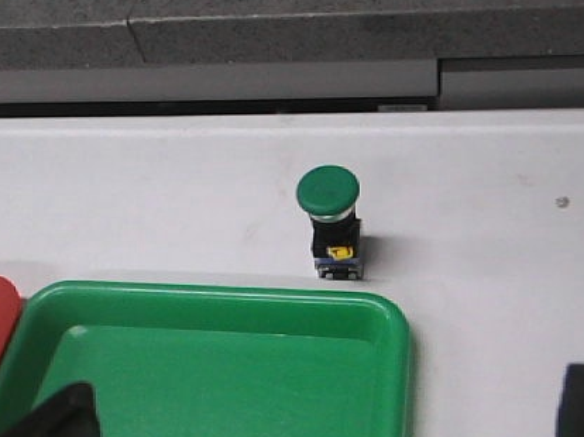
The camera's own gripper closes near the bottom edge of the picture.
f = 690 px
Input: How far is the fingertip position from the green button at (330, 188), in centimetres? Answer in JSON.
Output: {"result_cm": 30.1}
